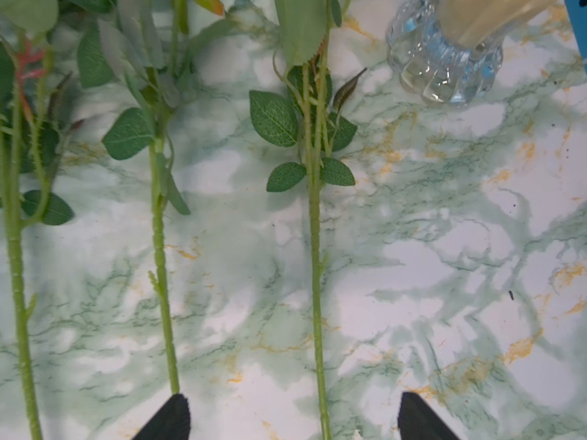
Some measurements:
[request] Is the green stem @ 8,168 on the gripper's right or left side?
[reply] left
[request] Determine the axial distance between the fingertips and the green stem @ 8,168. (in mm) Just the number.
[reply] 126
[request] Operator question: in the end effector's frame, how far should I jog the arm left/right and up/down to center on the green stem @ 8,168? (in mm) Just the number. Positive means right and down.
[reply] -180, -41
